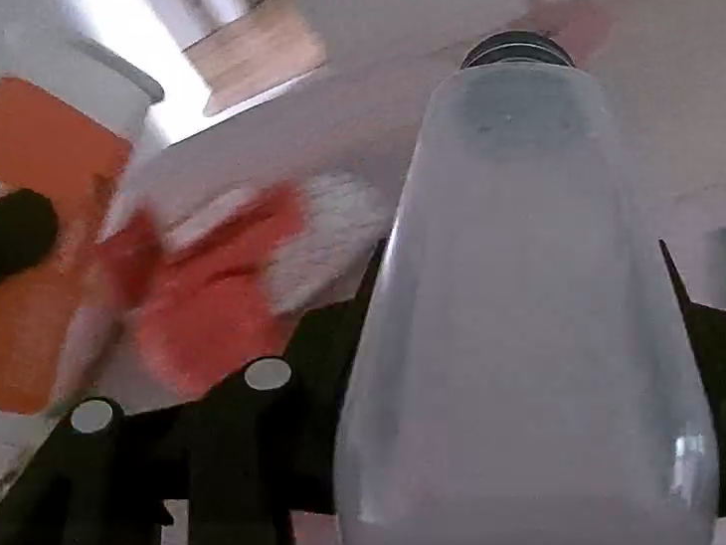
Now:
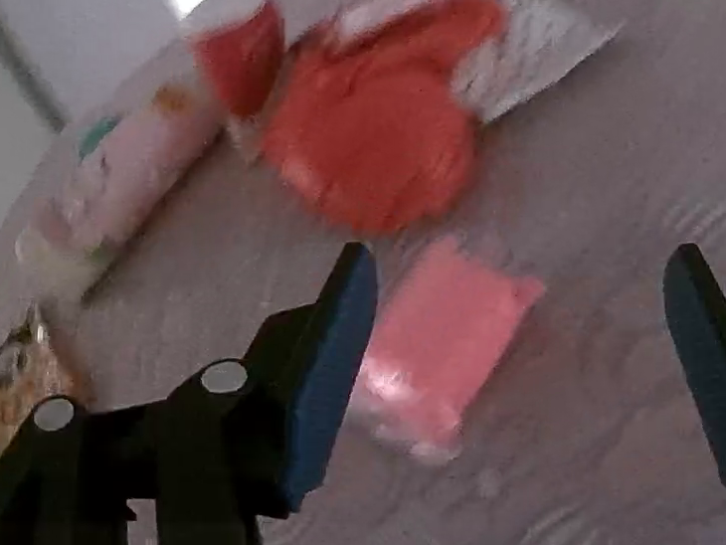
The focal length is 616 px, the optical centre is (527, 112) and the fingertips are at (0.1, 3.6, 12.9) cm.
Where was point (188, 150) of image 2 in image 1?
[104, 325]
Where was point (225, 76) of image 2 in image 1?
[116, 271]
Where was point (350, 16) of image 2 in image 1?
[184, 227]
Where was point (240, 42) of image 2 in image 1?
[123, 242]
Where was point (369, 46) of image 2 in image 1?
[202, 252]
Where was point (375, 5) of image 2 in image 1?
[199, 219]
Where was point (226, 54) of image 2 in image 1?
[114, 253]
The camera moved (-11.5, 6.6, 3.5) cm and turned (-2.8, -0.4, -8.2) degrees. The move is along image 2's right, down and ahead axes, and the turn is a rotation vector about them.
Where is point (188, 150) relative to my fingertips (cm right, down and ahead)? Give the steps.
Same point in image 1: (104, 325)
Lens distortion: too large to triangulate
Estimated depth ~ 29.6 cm
Right of the camera ~ -18.3 cm
Down from the camera ~ 2.1 cm
From the fingertips = (right, down, depth) - fingertips = (-18.3, 2.1, 29.6) - (0.1, 3.6, 12.9) = (-18.4, -1.5, 16.7) cm
Would the fingertips close on that exact spot? no
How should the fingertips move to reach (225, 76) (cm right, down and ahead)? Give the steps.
Same point in image 1: (116, 271)
Lens distortion: too large to triangulate
Estimated depth ~ 27.9 cm
Right of the camera ~ -15.0 cm
Down from the camera ~ -1.8 cm
From the fingertips = (right, down, depth) - fingertips = (-15.0, -1.8, 27.9) - (0.1, 3.6, 12.9) = (-15.1, -5.4, 15.0) cm
Would the fingertips close on that exact spot? no
